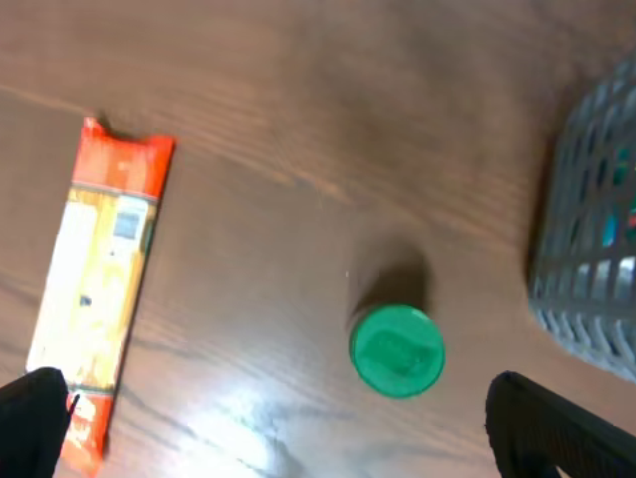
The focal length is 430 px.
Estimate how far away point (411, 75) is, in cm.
41.5
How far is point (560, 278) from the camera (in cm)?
30.2
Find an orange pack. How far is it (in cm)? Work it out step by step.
Position in the image: (120, 165)
Edges: (45, 286), (133, 307)
Size in the image = sqrt((133 - 45)^2 + (307 - 286)^2) = 90 px
True size: about 8.2 cm
Distance from the camera = focal length * true size / size in the image = 430 * 8.2 / 90 = 39.2 cm
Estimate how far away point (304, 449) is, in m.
0.38
